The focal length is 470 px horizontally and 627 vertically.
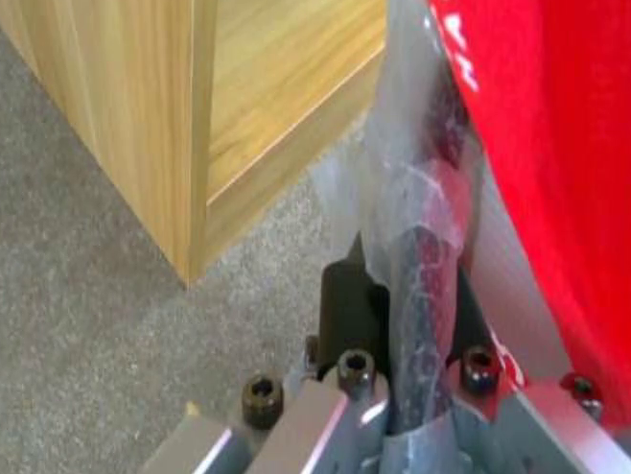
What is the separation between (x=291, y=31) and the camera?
442 mm

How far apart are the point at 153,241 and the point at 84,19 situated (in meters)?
0.155

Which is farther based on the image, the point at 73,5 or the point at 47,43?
the point at 47,43

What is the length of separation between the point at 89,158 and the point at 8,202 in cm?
7.0

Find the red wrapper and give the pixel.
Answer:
(555,149)

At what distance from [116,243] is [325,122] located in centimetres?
20.4

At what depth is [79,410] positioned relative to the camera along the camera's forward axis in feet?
1.179

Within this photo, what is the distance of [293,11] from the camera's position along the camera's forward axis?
45.7 centimetres

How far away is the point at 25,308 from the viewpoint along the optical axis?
378mm

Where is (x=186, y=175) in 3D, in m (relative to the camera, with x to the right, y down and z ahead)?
(-0.082, -0.030, 0.308)

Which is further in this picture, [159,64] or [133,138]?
[133,138]

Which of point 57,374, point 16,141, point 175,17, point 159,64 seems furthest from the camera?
point 16,141

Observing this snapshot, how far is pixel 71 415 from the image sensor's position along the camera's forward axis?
0.357 metres

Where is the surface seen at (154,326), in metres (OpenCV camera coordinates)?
(-0.133, 0.056, 0.395)

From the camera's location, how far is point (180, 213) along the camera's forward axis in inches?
13.63

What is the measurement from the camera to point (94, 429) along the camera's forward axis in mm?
357

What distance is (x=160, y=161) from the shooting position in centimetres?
33.0

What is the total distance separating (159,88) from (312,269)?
0.210m
